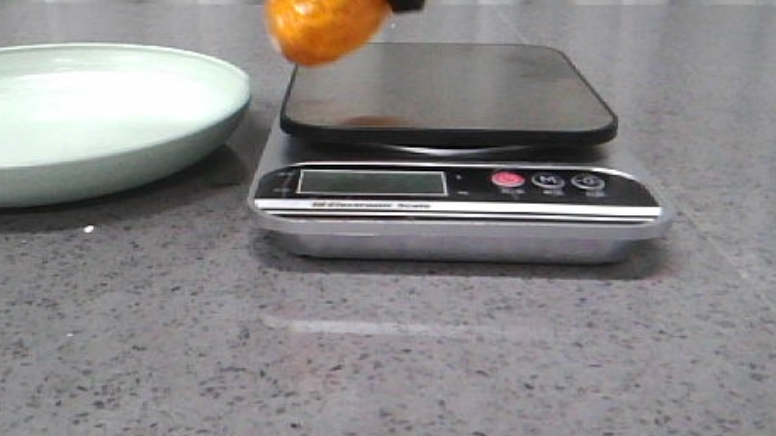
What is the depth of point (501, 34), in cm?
76.7
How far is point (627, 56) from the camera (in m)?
0.778
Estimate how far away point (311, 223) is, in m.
0.279
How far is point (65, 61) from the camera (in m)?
0.479
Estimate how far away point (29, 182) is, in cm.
30.6
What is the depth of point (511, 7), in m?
0.761
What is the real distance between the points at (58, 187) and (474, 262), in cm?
15.5
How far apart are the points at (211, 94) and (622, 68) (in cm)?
47.8
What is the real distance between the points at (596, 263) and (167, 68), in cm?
28.0
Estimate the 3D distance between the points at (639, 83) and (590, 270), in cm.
55.2
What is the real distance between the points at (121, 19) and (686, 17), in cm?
55.6
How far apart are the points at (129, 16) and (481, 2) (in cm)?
33.2
